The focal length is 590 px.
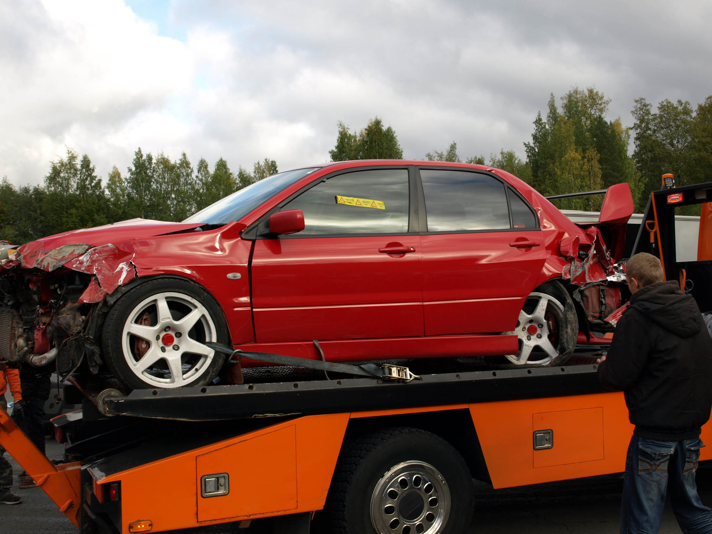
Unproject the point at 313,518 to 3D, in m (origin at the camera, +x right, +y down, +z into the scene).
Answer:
(-0.26, 1.55, 3.66)

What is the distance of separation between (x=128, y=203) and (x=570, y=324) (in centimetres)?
4747

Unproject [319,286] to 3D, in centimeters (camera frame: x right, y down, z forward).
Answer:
(-22, 12, 361)

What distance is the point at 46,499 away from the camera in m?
5.41

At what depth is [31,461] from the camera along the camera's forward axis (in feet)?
11.7

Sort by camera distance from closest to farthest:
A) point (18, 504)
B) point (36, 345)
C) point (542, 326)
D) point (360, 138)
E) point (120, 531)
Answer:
point (120, 531) < point (36, 345) < point (542, 326) < point (18, 504) < point (360, 138)

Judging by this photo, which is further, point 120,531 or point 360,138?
point 360,138

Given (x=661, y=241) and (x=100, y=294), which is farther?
(x=661, y=241)

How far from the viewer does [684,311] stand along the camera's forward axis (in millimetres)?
3031

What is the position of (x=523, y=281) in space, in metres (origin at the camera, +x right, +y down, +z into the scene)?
(1.17, 0.10, 4.14)

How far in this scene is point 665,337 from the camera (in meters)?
3.03

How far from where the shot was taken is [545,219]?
4.48 m

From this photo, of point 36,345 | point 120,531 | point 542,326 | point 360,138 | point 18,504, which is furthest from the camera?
point 360,138

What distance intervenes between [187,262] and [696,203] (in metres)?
4.92

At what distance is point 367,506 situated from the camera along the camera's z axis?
11.1ft

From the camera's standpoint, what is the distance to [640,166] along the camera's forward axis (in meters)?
50.5

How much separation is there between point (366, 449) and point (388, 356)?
624 millimetres

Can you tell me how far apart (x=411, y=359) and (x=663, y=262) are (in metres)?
2.69

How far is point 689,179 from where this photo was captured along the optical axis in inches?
1764

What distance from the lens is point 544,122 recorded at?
146ft

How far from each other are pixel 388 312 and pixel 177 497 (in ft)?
5.29

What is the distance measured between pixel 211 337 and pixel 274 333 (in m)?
0.37

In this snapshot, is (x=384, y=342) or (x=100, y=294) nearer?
(x=100, y=294)
